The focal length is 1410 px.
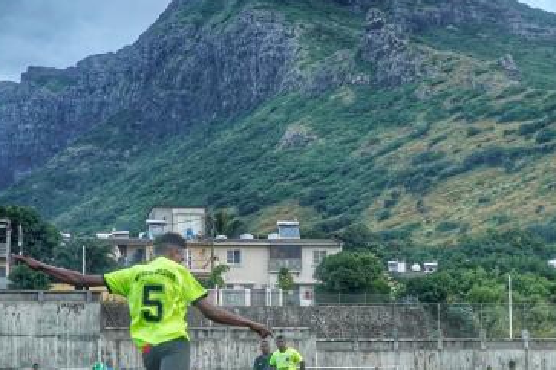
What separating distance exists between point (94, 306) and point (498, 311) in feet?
66.1

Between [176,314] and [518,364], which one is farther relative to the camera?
[518,364]

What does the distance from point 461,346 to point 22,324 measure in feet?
62.9

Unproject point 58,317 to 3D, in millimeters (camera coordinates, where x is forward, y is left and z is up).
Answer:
(56416, 8730, -5290)

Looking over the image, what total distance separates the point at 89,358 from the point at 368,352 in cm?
1212

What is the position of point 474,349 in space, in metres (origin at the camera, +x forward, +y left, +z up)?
(62.04, -8.71, -7.32)

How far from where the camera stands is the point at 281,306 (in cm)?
7619

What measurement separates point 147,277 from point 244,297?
6647cm

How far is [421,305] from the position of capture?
220ft

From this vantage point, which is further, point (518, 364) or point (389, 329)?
point (389, 329)

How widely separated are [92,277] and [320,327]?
208 feet

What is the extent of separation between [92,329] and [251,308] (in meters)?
19.9

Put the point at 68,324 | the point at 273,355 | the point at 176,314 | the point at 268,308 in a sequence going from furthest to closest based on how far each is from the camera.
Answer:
the point at 268,308 → the point at 68,324 → the point at 273,355 → the point at 176,314

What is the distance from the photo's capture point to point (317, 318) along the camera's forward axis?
76.3 meters

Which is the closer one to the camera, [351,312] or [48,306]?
[48,306]

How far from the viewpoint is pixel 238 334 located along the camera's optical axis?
187 feet

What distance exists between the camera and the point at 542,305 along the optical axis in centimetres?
6625

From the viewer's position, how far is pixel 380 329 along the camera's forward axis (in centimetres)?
7697

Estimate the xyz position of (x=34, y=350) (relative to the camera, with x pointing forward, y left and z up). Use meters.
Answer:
(56.24, 9.67, -6.61)

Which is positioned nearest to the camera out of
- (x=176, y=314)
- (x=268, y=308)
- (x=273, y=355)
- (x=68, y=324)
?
(x=176, y=314)

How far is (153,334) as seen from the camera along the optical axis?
42.6ft

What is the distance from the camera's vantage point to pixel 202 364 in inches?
2249

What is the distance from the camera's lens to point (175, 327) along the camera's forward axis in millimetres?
13030
